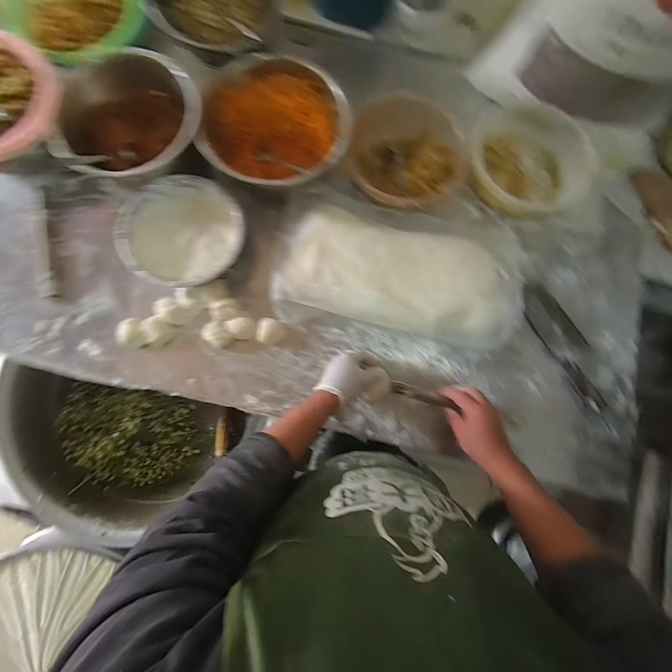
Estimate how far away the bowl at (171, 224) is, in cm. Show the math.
Endpoints: (113, 232), (245, 232)
True size ≈ 26.3 cm
Size in the image = 245 - 113 = 132 px
Focal length ≈ 310 px
Depth = focal length · true size / size in the image = 310 · 26.3 / 132 = 61.8 cm
